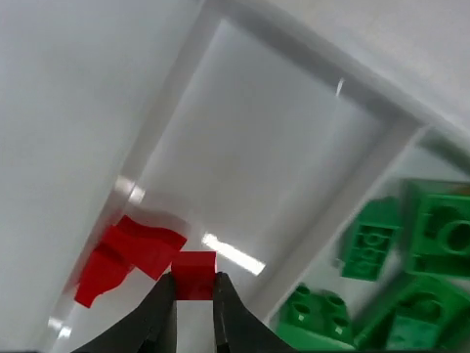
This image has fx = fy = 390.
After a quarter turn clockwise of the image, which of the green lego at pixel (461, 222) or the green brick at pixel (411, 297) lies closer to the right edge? the green lego
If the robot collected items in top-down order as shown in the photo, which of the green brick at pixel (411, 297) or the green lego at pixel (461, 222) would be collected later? the green brick
